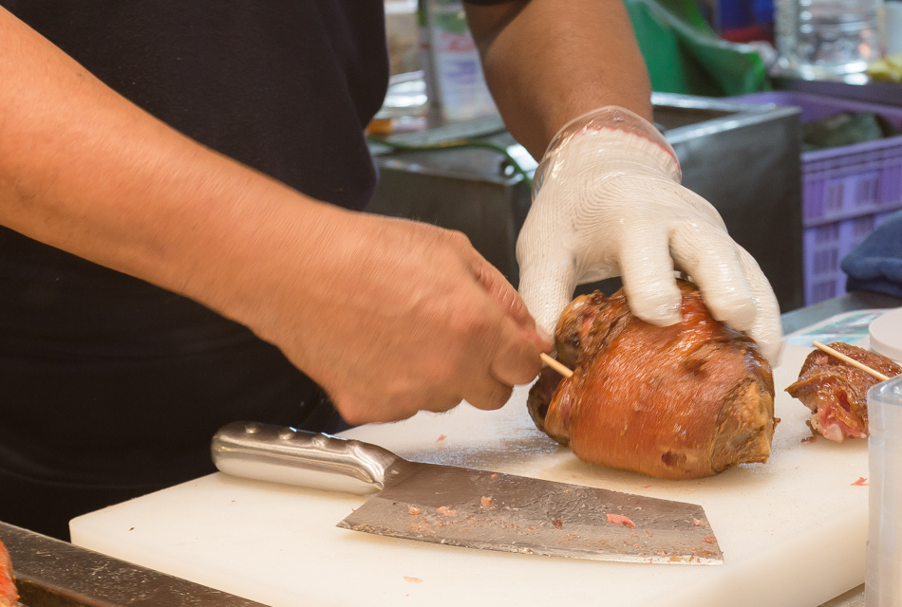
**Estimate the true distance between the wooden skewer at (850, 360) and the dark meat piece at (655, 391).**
127 mm

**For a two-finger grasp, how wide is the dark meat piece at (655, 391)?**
127 mm

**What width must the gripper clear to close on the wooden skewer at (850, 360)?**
3 mm

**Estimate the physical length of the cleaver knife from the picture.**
272 mm

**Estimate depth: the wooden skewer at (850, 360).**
812 mm

